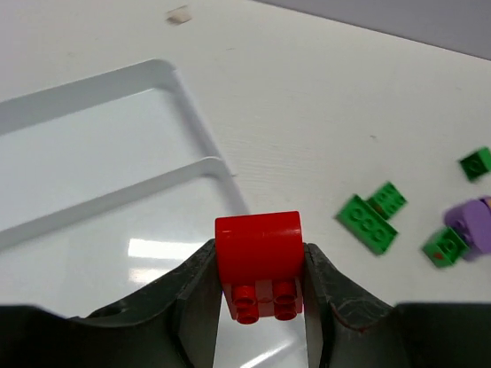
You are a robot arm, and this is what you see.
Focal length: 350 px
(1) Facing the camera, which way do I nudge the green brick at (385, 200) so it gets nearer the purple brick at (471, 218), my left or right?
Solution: left
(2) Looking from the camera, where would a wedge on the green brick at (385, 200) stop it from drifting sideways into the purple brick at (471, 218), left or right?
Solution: right
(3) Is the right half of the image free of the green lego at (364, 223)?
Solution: no
